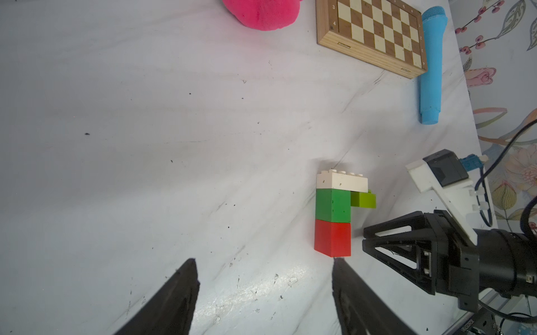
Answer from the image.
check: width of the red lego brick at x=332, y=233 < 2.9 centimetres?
No.

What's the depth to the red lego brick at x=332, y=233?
22.5 centimetres.

